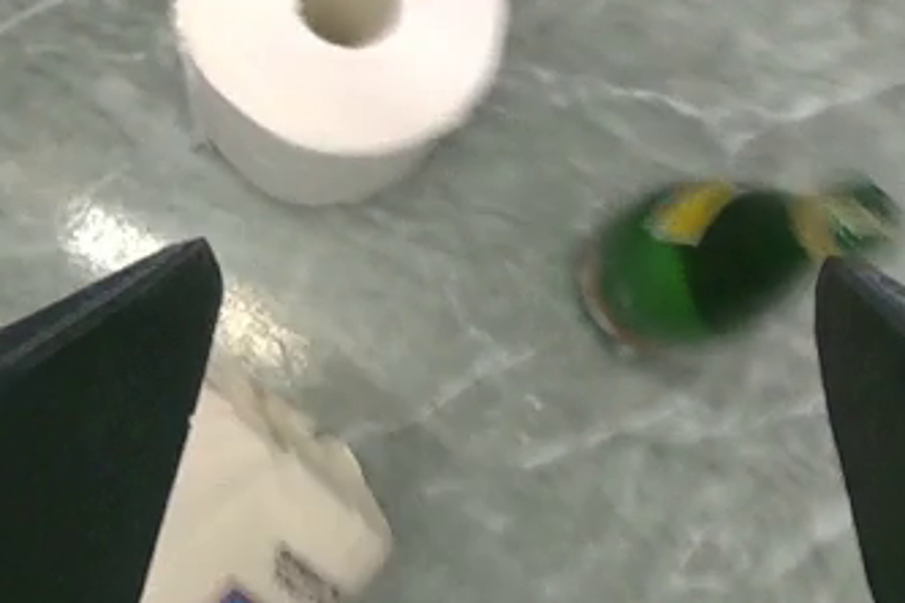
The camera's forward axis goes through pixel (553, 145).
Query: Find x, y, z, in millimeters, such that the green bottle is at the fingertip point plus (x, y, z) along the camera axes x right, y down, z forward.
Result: [56, 23, 229]
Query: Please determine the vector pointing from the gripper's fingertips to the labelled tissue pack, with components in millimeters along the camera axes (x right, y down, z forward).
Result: [-79, 103, 174]
